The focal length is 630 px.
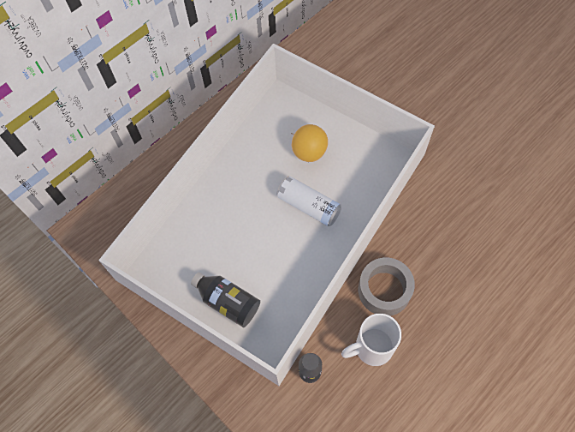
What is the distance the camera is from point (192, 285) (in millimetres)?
1270

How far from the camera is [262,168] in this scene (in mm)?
1411

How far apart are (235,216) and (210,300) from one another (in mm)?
211

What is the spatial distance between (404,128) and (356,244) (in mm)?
316

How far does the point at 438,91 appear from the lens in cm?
148.7

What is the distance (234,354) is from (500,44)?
0.981 m

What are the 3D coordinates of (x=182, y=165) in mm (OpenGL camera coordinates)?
(-213, 104, -1298)

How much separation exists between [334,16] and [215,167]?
50.8 cm

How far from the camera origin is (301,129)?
4.471 feet

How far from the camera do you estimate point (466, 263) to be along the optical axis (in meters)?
1.311

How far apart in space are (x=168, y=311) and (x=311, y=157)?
0.438 meters

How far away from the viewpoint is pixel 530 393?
1.202m

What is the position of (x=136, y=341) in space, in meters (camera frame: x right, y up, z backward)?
(-0.445, -0.370, -1.886)

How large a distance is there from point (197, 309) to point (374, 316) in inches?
14.23

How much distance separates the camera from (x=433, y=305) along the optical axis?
4.189 feet

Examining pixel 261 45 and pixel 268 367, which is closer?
pixel 268 367

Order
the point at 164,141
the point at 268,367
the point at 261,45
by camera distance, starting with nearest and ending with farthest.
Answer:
the point at 268,367 → the point at 164,141 → the point at 261,45

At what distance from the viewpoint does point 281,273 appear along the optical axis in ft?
4.296

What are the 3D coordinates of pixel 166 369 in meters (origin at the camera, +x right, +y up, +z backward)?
(-0.351, -0.445, -1.850)

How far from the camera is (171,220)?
1.364 metres

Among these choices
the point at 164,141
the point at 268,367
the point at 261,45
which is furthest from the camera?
the point at 261,45
